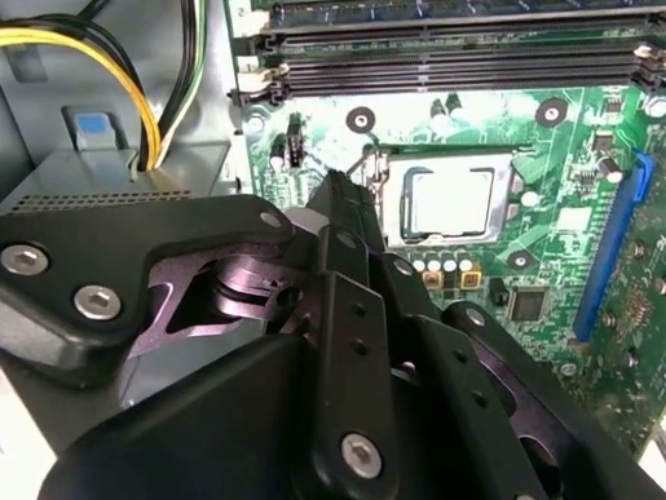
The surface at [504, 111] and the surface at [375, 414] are 7 inches apart.
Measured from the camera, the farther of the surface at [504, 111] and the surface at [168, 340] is the surface at [504, 111].
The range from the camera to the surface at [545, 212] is 9 inches.
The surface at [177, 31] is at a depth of 8 inches.
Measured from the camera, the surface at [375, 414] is 3 inches away.
